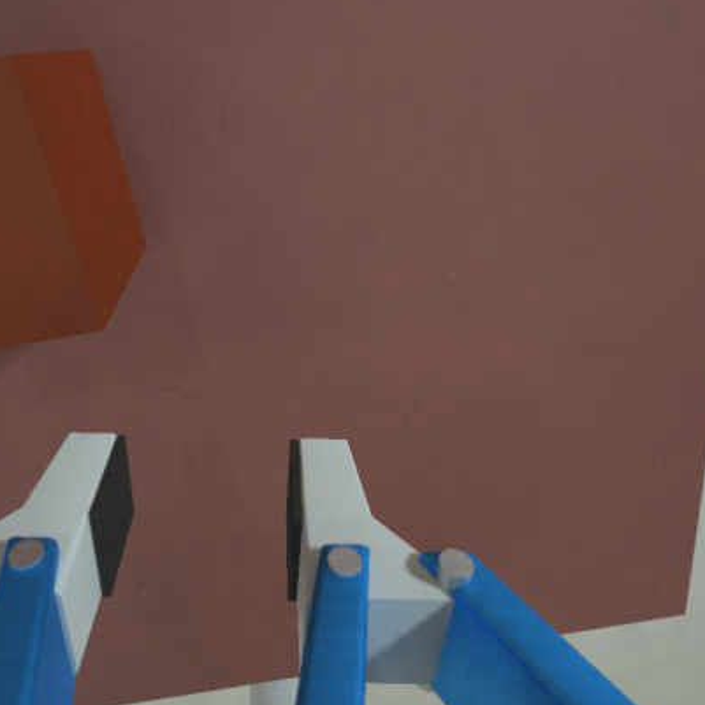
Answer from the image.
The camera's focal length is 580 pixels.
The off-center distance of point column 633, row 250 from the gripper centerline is 4 inches to the right.
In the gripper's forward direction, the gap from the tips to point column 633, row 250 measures 2 inches.
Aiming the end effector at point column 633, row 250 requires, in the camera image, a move up.
